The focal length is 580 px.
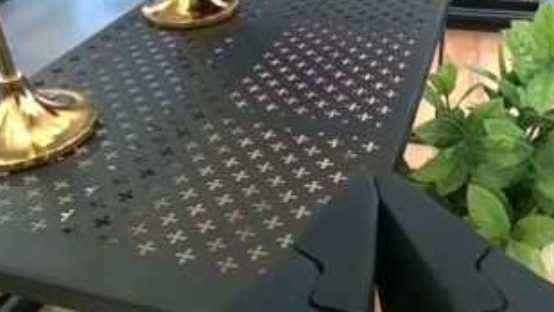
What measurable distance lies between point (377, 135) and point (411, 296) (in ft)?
0.659

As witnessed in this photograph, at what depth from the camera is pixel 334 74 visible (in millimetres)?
328

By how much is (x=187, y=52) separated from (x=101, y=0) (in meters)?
3.262

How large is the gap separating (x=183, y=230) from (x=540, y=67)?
172 millimetres

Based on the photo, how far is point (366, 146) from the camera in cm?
26.8

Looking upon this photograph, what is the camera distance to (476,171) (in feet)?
0.883

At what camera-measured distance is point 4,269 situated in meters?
0.214

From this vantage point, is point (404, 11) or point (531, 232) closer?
point (531, 232)

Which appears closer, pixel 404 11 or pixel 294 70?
pixel 294 70

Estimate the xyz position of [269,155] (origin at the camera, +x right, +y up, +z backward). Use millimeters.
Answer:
(-3, 1, -268)

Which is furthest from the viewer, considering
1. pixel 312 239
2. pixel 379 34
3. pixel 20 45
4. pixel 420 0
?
pixel 20 45

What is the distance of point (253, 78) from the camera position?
33.2cm

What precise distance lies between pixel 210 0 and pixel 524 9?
46.6cm

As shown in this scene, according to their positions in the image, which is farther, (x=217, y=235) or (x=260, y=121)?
(x=260, y=121)

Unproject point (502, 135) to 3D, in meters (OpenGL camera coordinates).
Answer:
(0.102, 0.009, -0.254)

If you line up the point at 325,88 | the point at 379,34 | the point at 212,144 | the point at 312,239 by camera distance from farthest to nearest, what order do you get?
the point at 379,34
the point at 325,88
the point at 212,144
the point at 312,239

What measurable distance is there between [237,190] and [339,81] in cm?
10.3

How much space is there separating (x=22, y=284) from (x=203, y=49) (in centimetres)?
19.9

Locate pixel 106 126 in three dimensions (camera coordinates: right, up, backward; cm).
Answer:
(-8.5, 1.6, -30.1)

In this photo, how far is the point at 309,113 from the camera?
0.967 ft

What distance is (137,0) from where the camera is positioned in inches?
131.05

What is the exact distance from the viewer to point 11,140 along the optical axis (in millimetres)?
275

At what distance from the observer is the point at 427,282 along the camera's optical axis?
0.226 feet
